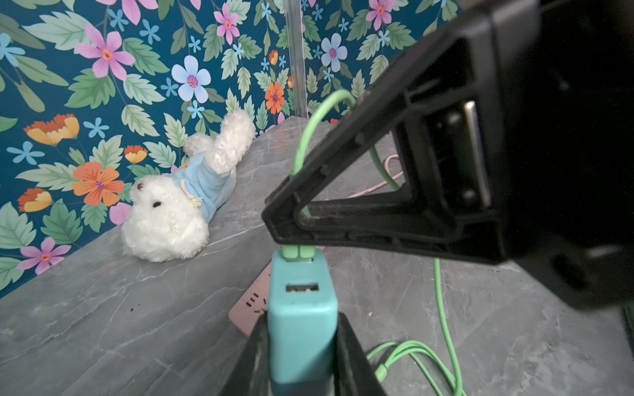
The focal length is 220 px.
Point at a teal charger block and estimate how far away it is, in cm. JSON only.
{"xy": [302, 297], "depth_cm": 7.4}
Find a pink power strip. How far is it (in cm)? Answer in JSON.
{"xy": [252, 306], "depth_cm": 26.9}
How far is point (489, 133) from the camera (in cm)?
5.6
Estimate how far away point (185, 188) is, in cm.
34.9
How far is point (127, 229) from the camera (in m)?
0.316
